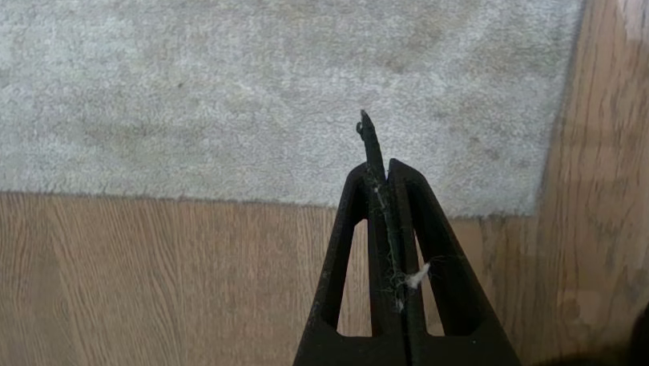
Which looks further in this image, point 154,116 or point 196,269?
point 196,269

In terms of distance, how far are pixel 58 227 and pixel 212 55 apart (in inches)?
9.94

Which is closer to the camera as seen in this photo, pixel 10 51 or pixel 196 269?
pixel 10 51

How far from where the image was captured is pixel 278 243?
53.6cm

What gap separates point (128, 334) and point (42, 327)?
0.329ft

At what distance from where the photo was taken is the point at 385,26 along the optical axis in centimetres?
44.3

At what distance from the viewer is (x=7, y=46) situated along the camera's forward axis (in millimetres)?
471

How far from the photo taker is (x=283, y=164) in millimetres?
493

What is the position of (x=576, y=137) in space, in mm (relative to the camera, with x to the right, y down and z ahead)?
(235, -42, 479)

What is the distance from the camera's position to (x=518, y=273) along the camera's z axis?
533 mm

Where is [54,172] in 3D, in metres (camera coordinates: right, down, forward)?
(-0.261, -0.010, 0.512)

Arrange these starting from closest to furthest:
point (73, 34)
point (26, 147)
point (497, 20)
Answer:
point (497, 20) < point (73, 34) < point (26, 147)

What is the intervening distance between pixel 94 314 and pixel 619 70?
58.8cm

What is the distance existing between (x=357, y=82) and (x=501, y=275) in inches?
9.96

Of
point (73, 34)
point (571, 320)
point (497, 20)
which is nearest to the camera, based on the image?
point (497, 20)

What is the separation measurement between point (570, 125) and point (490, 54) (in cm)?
10.7

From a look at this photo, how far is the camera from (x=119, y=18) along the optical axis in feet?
1.493

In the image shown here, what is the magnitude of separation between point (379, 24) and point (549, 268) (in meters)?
0.303

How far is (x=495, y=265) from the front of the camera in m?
0.531

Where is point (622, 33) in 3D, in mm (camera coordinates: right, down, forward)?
(257, -129, 443)

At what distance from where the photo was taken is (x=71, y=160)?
50.7cm

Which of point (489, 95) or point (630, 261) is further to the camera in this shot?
point (630, 261)

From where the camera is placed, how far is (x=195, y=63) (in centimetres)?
46.5
